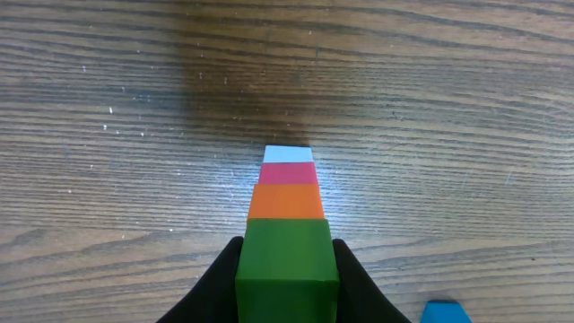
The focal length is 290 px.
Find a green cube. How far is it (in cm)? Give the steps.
Position in the image: (288, 274)
Edges: (238, 270), (337, 270)
Size in the image = 337 - 238 = 99 px
Physical size ~ 2.5 cm
Distance from the camera = focal length * physical size / size in the image = 290 * 2.5 / 99 = 7.3 cm
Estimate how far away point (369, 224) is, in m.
0.189
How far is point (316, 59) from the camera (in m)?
0.150
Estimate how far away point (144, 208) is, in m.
0.183
